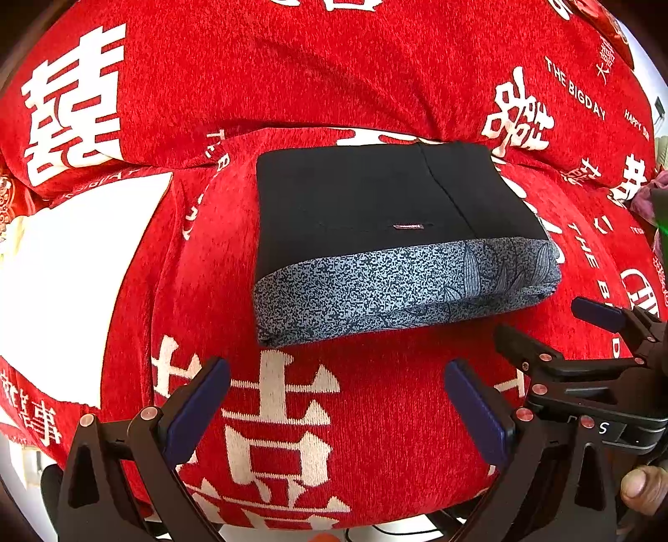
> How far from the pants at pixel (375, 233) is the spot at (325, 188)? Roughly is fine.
65 millimeters.
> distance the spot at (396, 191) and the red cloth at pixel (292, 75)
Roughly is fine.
261 millimeters.
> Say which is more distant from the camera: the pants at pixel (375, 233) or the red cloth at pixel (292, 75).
The red cloth.
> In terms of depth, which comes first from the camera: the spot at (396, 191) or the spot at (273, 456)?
The spot at (273, 456).
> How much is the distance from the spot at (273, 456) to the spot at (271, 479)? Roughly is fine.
23 millimeters.
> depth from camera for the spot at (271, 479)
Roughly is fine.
152 millimeters.
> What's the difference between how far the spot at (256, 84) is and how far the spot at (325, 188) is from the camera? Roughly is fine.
80 millimeters.
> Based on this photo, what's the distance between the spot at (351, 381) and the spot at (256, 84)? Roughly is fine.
401 millimeters.
